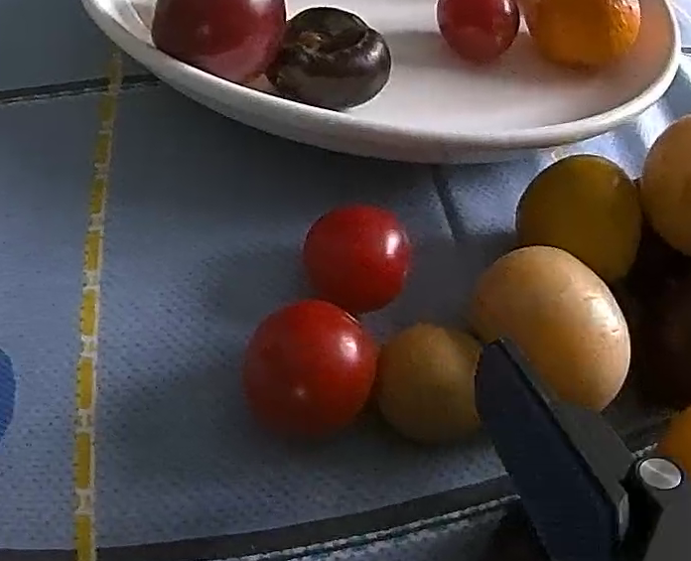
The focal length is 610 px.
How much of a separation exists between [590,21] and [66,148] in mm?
193

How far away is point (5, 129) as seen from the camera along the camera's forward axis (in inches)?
7.28

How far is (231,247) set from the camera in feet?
0.560

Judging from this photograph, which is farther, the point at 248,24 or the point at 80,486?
the point at 248,24

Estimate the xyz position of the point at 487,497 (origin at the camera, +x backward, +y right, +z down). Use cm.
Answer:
(-13.9, 3.5, 5.3)

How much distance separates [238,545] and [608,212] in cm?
12.1

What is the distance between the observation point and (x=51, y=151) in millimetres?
182

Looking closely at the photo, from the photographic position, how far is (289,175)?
18.8cm

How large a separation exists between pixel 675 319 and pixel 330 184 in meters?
0.110

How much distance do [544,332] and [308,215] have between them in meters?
0.081

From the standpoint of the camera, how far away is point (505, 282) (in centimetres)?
13.3

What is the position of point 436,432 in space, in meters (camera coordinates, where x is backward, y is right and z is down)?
(-0.135, 0.021, 0.035)

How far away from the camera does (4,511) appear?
0.120 metres

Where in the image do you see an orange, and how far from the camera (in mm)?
(584, 11), 198 mm

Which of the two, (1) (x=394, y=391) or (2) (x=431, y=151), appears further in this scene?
(2) (x=431, y=151)

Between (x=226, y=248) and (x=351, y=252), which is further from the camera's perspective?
(x=226, y=248)

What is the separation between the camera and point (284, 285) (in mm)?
166

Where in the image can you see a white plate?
[443, 128]

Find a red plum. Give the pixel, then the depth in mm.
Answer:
[219, 14], 156 mm

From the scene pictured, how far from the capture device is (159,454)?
13.5cm
